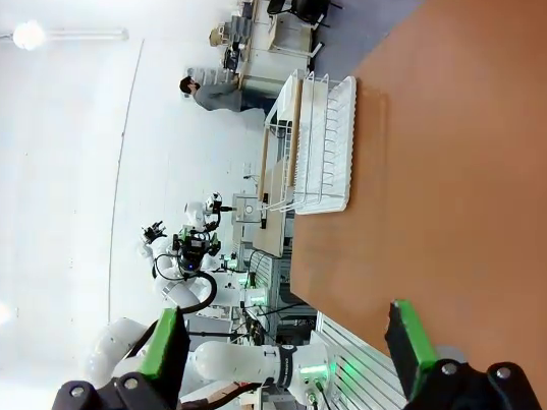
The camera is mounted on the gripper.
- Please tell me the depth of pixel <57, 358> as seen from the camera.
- 508.4 cm
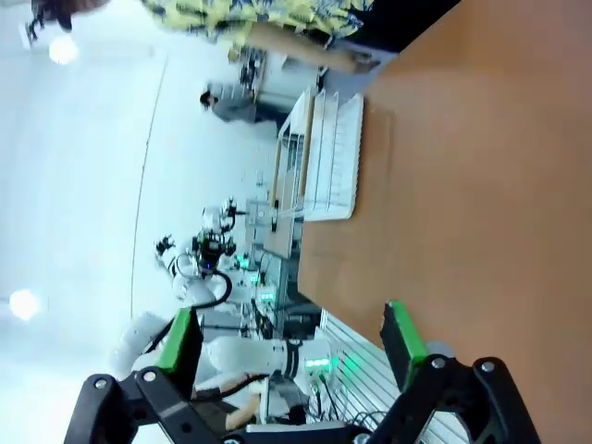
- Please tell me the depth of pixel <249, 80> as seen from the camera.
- 516.0 cm
